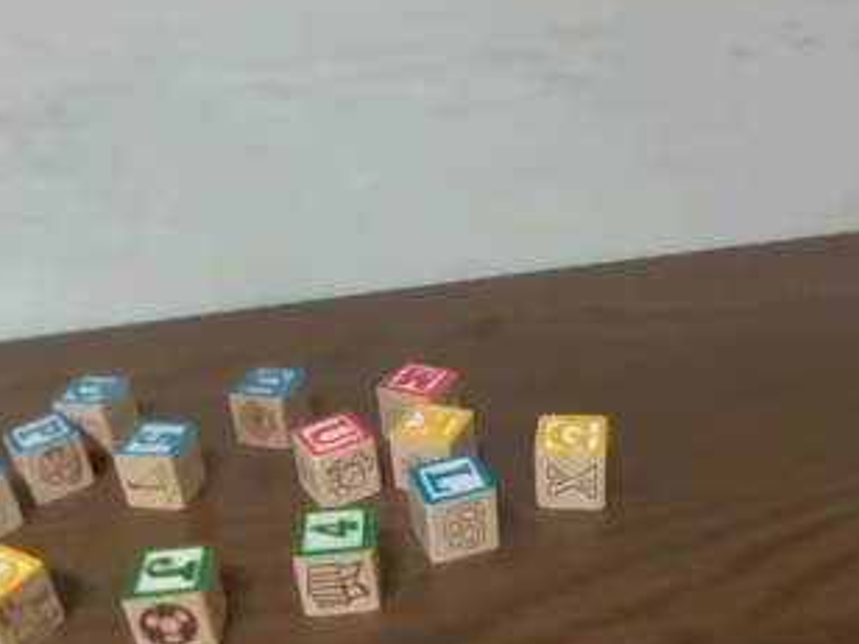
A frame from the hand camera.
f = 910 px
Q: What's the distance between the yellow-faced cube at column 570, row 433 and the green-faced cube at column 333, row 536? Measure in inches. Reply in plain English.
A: I get 4.6in.
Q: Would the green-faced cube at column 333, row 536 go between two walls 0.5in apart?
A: no
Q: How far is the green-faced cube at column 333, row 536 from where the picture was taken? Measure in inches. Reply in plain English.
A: Approximately 13.8in.
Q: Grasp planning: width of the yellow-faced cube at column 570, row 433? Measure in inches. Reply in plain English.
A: Looks like 1.2in.
